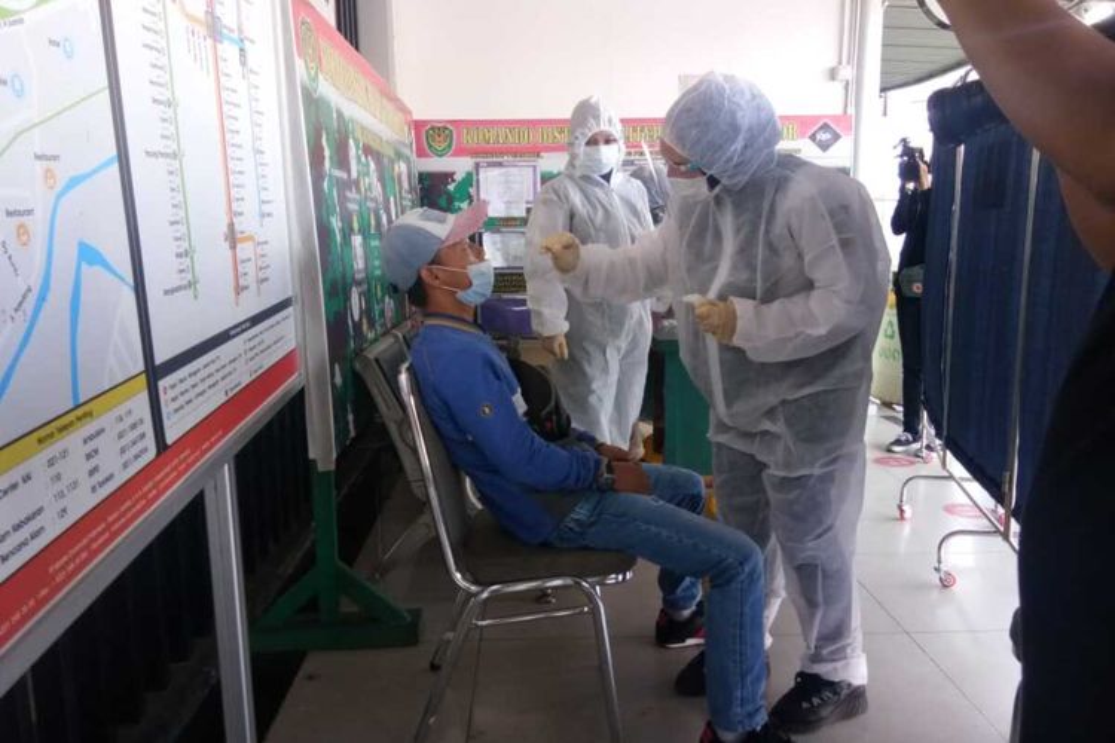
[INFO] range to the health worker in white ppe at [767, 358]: 2.66 metres
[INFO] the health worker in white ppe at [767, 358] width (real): 0.50 metres
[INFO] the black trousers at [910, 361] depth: 4.91 metres
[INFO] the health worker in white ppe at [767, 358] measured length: 1.75 metres
